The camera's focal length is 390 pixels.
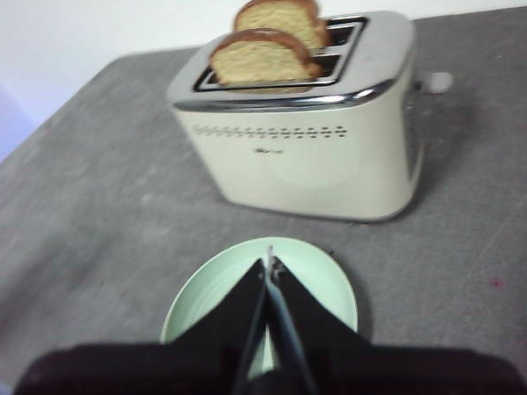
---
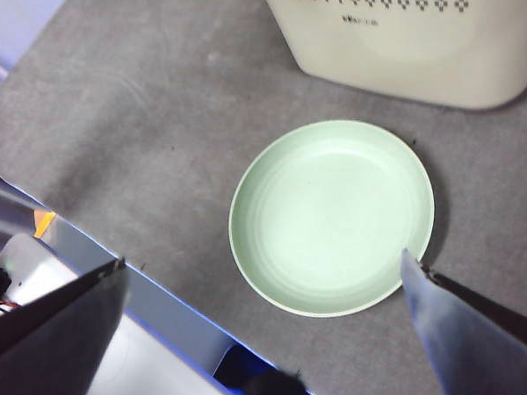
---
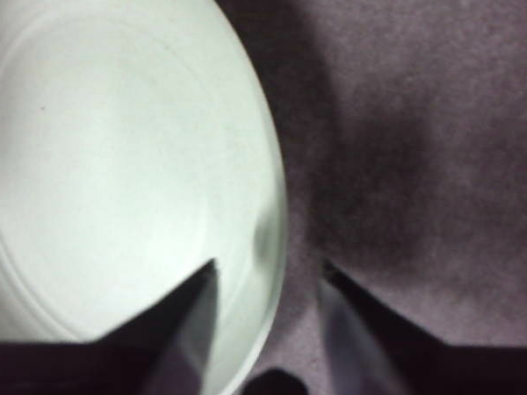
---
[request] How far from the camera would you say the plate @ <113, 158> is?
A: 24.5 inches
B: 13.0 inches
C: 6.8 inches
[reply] C
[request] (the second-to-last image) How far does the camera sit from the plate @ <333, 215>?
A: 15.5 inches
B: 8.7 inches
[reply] A
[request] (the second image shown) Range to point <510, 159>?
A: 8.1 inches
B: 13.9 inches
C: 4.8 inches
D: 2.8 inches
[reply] B
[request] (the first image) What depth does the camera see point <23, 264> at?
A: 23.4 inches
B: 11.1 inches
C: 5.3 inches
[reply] A
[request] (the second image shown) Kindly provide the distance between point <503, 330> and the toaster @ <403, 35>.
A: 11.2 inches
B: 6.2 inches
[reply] A
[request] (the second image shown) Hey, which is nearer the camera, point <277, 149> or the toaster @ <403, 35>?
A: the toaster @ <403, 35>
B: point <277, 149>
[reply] A
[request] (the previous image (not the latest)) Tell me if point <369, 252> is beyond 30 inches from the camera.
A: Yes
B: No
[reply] B
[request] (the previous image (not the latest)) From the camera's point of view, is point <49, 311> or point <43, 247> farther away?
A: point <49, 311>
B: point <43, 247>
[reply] B
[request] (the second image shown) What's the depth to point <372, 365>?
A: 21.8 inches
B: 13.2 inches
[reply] B
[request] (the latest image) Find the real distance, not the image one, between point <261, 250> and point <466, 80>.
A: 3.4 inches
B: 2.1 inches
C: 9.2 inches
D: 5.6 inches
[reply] A
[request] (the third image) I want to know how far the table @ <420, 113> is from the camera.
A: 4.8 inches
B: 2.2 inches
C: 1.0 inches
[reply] A
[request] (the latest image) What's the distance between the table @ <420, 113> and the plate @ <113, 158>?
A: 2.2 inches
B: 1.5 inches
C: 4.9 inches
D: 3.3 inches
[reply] C
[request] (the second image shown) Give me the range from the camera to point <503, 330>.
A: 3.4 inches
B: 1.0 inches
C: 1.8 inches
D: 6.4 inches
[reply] A
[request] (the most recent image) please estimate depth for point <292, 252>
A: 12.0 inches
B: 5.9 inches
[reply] B
